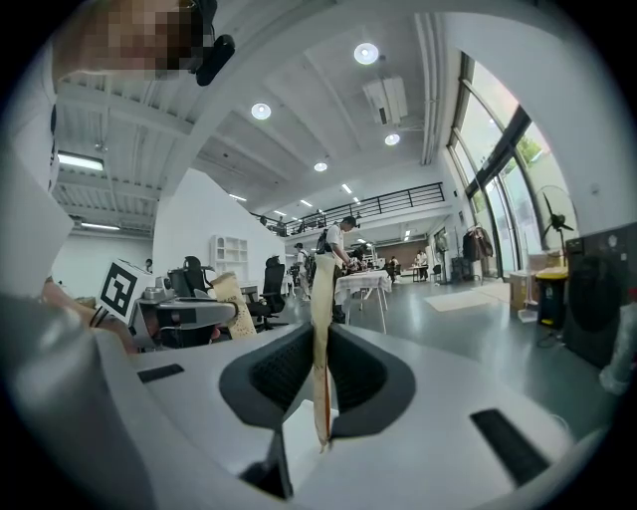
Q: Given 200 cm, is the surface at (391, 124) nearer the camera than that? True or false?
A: False
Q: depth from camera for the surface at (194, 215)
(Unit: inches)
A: Roughly 114 in
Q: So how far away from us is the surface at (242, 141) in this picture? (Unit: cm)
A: Roughly 464 cm
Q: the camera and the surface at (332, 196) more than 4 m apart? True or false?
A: True
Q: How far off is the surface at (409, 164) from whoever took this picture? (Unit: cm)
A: Roughly 515 cm
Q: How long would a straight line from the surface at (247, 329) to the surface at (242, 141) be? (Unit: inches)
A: Roughly 272 in
